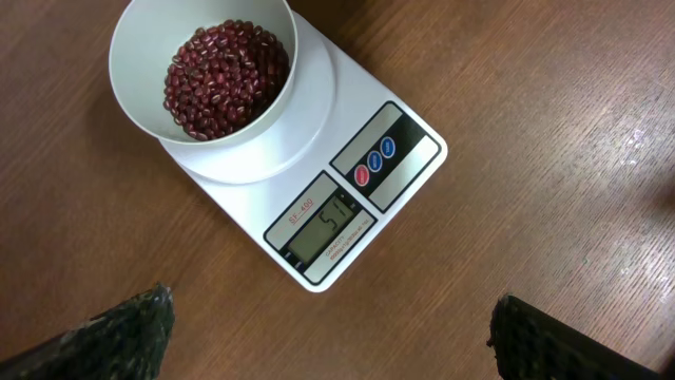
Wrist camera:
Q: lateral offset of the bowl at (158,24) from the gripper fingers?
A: The side offset from the fingertips to the bowl at (158,24) works out to 117 millimetres to the left.
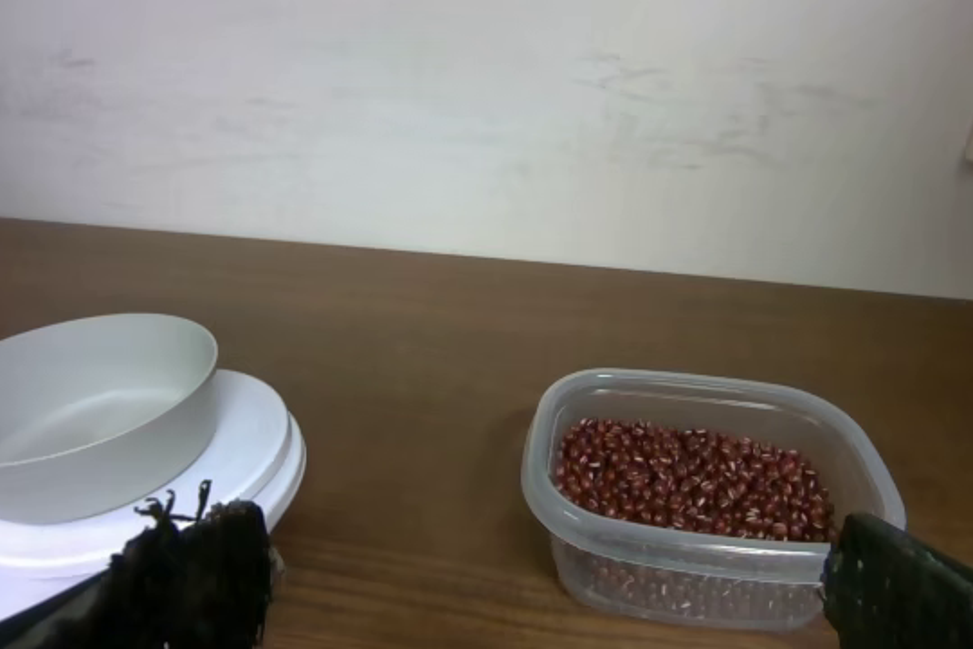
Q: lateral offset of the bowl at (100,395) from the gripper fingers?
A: The side offset from the fingertips to the bowl at (100,395) works out to 252 millimetres to the left.
